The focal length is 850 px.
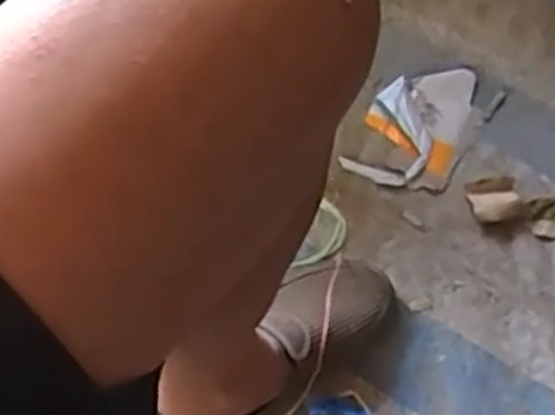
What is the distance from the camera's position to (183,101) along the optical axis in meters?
0.281

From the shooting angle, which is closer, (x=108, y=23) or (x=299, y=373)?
(x=108, y=23)

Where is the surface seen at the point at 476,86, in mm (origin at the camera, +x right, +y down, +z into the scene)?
(227, -138, 974)

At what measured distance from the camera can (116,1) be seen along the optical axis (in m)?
0.283

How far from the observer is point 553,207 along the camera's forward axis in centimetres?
89.5

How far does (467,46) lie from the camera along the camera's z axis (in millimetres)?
1009

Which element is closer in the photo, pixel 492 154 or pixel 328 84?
pixel 328 84

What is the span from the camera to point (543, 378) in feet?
2.658

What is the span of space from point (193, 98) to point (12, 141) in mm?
61

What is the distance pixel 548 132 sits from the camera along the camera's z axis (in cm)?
96.6

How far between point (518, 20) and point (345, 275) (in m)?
0.450

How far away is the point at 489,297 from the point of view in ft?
2.757

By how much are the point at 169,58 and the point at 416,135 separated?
678 millimetres

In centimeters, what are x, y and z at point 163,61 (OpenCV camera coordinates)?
(-3.8, -4.8, 27.9)

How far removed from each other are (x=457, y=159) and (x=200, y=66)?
0.679 meters

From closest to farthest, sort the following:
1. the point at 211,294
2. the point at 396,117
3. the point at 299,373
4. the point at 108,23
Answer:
the point at 108,23
the point at 211,294
the point at 299,373
the point at 396,117

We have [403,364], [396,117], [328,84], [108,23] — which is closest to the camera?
[108,23]

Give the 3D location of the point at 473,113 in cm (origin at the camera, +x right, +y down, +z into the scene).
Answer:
(21.9, -10.6, 95.7)

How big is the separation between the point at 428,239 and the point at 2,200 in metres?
0.641

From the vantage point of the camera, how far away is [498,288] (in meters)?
0.846

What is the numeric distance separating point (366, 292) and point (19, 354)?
1.714 ft

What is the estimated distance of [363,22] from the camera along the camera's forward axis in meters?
0.318

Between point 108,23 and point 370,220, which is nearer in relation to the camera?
point 108,23
